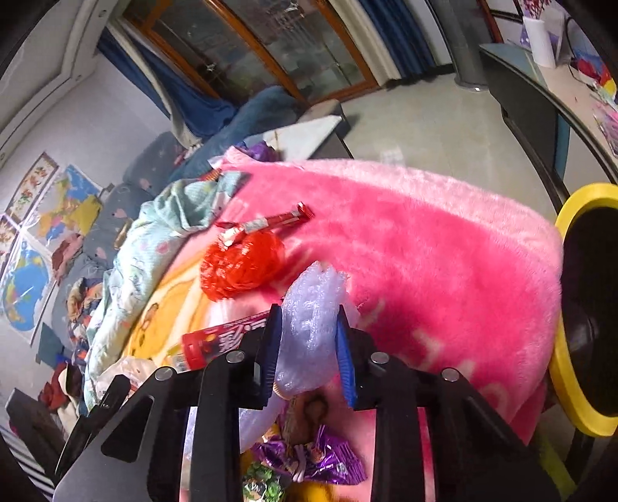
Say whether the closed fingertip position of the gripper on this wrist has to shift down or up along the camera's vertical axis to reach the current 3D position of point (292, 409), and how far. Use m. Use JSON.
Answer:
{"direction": "down", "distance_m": 0.078}

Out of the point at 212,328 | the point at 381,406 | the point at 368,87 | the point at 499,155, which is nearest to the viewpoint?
the point at 381,406

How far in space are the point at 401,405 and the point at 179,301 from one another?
382 mm

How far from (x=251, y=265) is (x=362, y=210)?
0.392ft

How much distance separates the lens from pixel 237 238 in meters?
0.261

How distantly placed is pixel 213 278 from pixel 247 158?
476 mm

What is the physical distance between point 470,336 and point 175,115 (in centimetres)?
270.5

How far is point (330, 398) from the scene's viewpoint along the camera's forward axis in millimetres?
146

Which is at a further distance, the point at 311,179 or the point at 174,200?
the point at 174,200

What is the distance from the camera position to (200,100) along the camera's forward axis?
1.951 m

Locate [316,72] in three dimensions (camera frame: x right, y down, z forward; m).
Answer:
(0.098, -1.787, 1.839)

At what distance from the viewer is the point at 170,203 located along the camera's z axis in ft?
1.418

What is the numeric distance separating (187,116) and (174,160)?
0.656 meters

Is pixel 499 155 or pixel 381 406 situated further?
pixel 499 155

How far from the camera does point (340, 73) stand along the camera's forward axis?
178.8 centimetres

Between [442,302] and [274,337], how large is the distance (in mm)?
114

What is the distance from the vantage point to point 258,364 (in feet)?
0.244

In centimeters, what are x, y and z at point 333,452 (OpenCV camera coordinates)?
(1.7, 12.4, 10.9)

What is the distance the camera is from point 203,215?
43.0cm

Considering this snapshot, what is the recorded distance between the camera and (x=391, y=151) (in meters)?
1.147

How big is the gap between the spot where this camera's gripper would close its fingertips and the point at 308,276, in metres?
0.024

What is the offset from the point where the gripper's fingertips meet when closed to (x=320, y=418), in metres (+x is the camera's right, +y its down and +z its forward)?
(0.008, 0.082, 0.012)

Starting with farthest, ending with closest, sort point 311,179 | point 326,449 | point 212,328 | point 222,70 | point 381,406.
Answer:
point 222,70
point 311,179
point 212,328
point 326,449
point 381,406

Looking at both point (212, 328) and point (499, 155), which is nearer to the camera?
point (212, 328)

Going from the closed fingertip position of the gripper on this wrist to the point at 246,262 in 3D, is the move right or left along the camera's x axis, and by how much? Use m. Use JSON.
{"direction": "left", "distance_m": 0.053}

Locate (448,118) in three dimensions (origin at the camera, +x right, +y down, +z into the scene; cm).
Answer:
(82.5, -79.1, 103.5)

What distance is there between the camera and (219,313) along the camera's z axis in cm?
21.8
